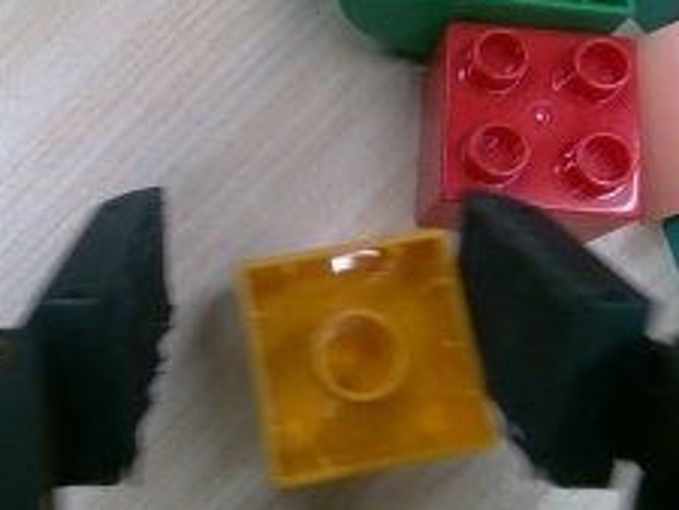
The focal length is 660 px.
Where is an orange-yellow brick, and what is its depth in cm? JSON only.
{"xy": [360, 336], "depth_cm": 9.8}
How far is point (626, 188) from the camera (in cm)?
10.4
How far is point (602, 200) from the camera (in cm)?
10.4
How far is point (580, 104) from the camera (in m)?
0.11
